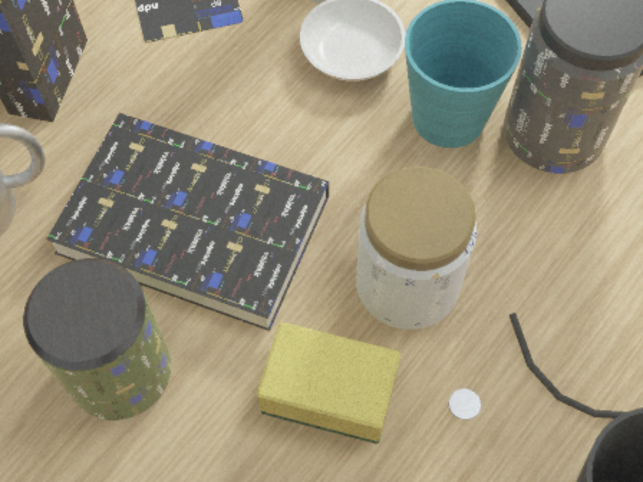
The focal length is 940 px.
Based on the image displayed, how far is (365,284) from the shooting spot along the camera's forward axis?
2.117 feet

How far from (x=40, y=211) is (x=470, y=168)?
33.4 cm

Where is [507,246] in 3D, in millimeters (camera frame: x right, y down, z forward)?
(140, 4, 704)

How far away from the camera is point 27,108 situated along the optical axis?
0.747m

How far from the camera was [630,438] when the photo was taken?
0.559m

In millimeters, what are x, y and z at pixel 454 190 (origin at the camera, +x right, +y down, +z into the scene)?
(85, -33, 600)

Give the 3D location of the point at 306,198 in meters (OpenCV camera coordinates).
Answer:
(-0.011, -0.031, 0.697)

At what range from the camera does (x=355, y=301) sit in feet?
2.244

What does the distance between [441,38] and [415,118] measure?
0.064 meters

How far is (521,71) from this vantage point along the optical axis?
26.65 inches

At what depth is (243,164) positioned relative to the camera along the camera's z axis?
711 millimetres

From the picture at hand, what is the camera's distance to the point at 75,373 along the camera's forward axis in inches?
21.85

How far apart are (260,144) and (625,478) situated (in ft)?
1.206

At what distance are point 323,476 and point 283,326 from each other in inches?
4.13

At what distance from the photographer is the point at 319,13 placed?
2.584ft

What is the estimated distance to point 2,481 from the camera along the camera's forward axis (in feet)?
2.051
